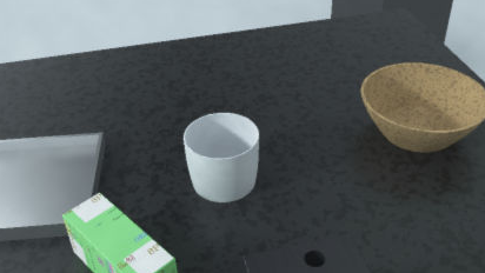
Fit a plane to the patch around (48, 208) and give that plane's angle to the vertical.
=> 90 deg
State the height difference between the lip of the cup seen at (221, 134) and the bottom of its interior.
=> 5.4 centimetres
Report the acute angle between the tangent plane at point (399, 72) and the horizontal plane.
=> 67 deg
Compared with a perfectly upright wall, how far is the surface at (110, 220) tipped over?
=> 90 deg
